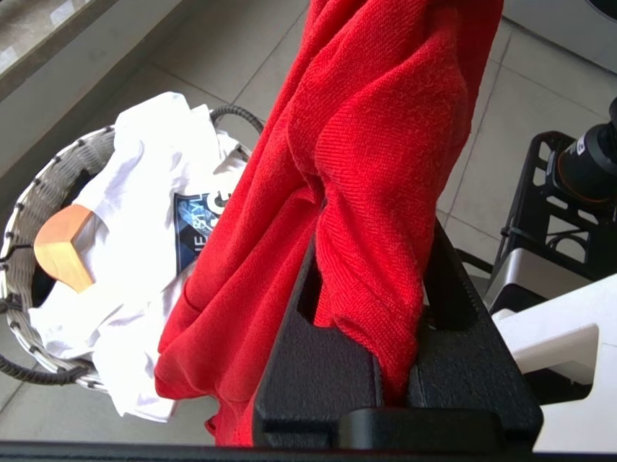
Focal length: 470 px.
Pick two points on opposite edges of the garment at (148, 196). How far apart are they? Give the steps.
Real size ≈ 39.2 cm
Endpoints: (97, 372), (179, 94)
Size in pixels = √((179 - 97)² + (372 - 94)²) = 290 px
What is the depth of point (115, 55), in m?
1.015
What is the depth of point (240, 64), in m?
1.218
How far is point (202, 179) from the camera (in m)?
0.659
